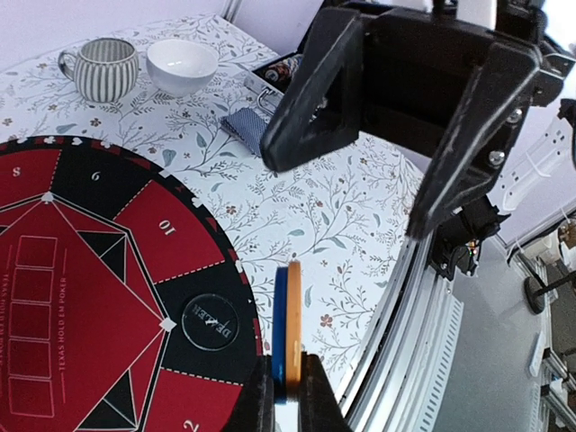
1. For this image, is pixel (78, 306) less than 110 millimeters away from the camera? (Y/N)
N
2. What distance separates pixel (107, 375) from pixel (534, 316), in mm?
920 millimeters
3. Along the viewing direction, how far away is pixel (222, 391), in mm?
265 millimeters
4. Which is nearer in depth, pixel (164, 15) or pixel (73, 278)?
pixel (73, 278)
5. Give the depth of pixel (214, 299) relative to the camera. Measure in mm.
315 millimeters
6. what is distance of pixel (107, 375) to the camera
Measure in mm.
224 millimeters
